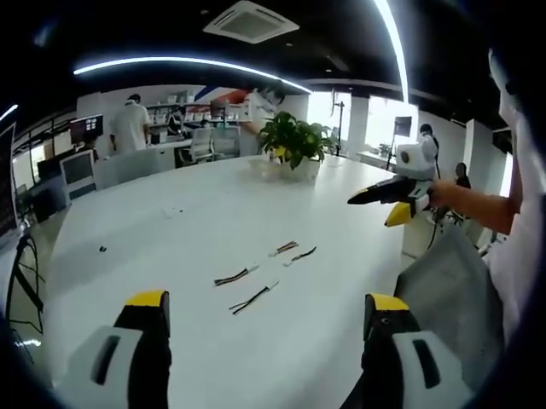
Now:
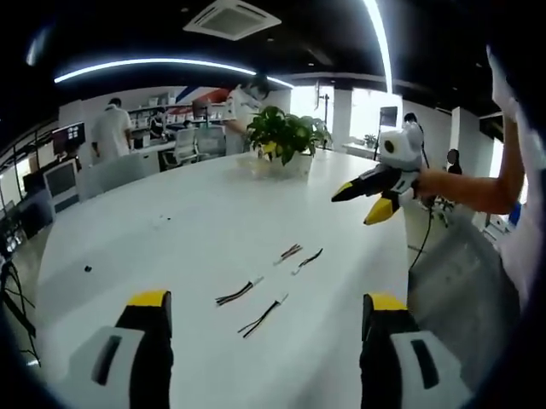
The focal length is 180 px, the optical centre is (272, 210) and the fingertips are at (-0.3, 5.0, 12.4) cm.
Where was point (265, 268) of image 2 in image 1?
[260, 258]
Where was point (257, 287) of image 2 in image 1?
[251, 274]
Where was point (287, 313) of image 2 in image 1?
[277, 298]
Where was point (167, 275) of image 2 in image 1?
[173, 259]
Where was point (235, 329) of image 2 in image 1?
[227, 306]
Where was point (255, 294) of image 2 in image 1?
[249, 279]
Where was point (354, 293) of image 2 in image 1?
[342, 289]
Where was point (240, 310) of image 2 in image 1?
[233, 291]
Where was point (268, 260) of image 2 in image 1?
[264, 252]
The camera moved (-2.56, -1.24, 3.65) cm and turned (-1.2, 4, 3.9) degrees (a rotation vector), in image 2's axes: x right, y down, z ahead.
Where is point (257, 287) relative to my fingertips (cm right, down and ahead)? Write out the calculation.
In image 1: (251, 274)
Lens distortion: too large to triangulate
Estimated depth: about 27.2 cm
Right of the camera: about -2.5 cm
Down from the camera: about 12.4 cm
Offset = (right, down, depth) - fingertips = (-2.5, 12.4, 27.2) - (-0.3, 5.0, 12.4) = (-2.2, 7.4, 14.8) cm
Would closing now pinch that exact spot? no
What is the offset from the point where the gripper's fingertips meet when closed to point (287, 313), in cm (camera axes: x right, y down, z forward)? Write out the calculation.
In image 1: (277, 298)
Lens distortion: too large to triangulate
Estimated depth: about 22.9 cm
Right of the camera: about 2.2 cm
Down from the camera: about 14.7 cm
Offset = (right, down, depth) - fingertips = (2.2, 14.7, 22.9) - (-0.3, 5.0, 12.4) = (2.5, 9.7, 10.5) cm
Would closing now pinch that exact spot? no
